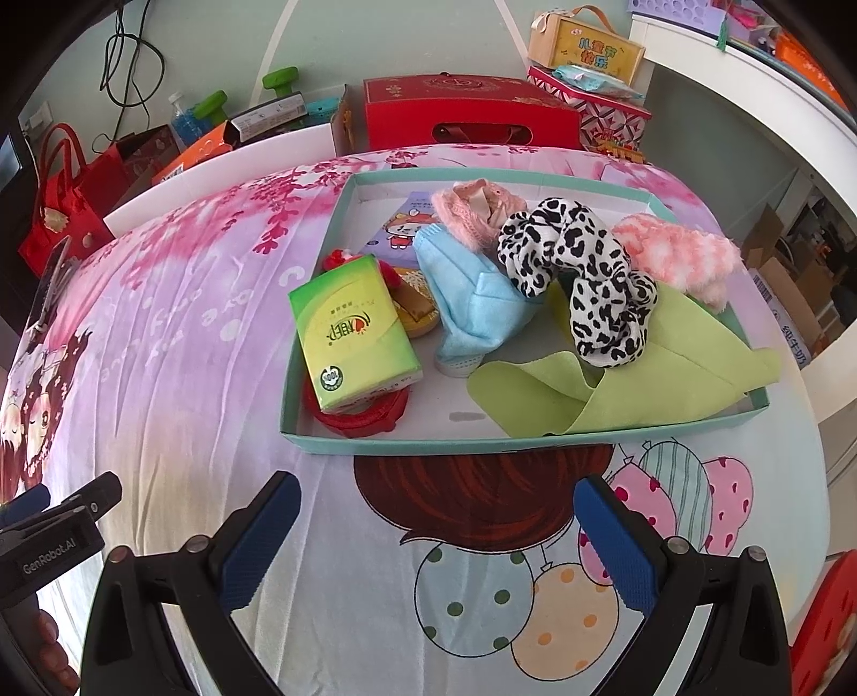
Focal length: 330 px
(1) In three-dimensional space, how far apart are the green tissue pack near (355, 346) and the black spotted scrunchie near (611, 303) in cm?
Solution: around 10.7 centimeters
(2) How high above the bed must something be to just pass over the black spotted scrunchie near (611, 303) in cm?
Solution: around 8.9 centimeters
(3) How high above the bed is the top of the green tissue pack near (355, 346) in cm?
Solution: around 5.2 centimeters
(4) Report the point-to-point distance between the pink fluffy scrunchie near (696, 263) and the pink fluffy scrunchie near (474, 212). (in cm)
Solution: around 12.8 centimeters
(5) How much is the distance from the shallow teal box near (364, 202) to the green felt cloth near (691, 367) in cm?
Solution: around 28.1 centimeters
